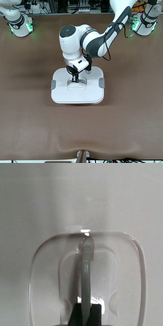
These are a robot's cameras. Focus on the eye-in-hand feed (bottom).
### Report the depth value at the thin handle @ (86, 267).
around 182mm

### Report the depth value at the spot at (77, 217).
around 204mm

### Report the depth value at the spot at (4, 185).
around 186mm

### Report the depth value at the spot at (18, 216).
around 195mm

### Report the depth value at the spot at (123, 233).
around 214mm

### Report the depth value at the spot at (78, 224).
around 204mm

